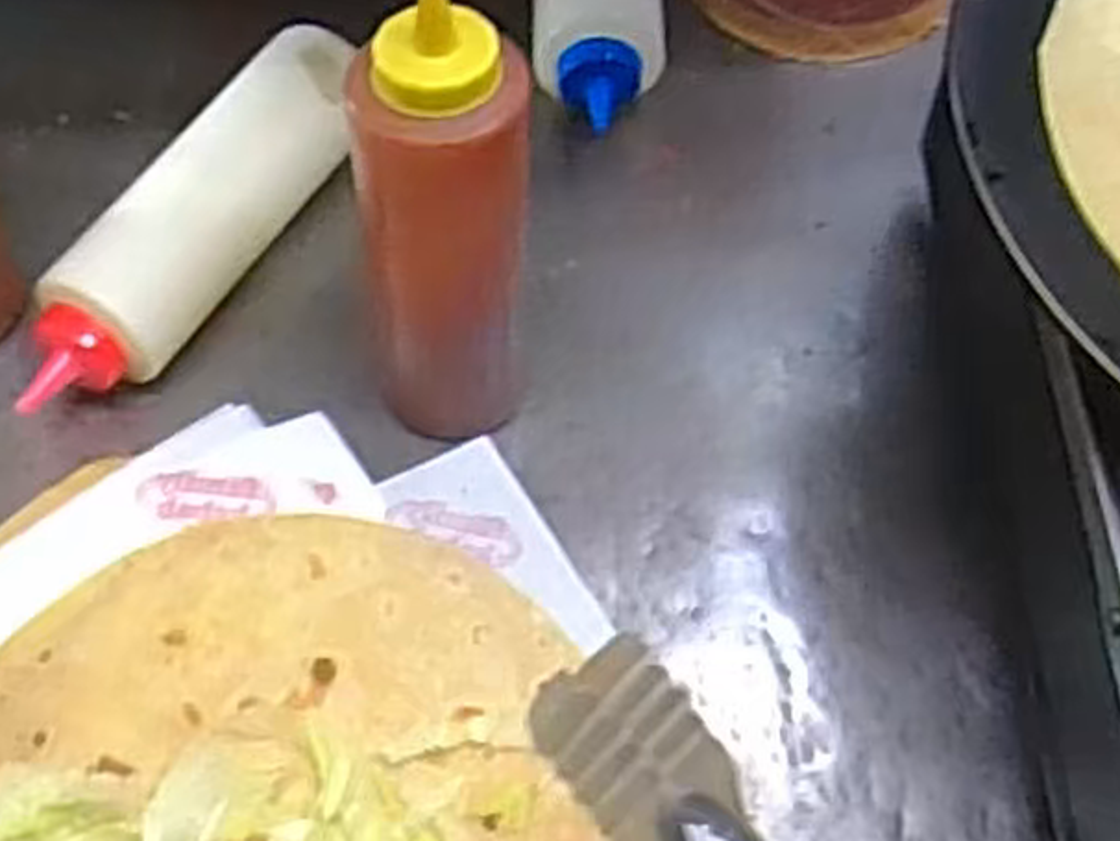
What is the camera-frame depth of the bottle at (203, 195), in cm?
59.9
